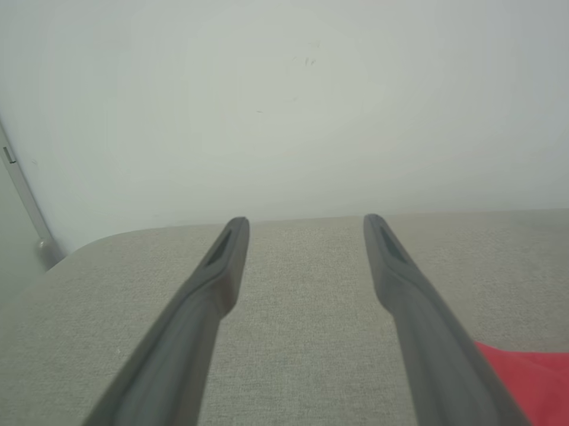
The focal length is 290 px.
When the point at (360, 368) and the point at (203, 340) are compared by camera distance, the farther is the point at (360, 368).
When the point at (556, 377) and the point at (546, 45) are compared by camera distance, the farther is the point at (546, 45).
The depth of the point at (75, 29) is 571 millimeters.
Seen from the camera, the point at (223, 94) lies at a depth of 603 millimeters.
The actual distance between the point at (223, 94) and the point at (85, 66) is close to 276 millimeters.
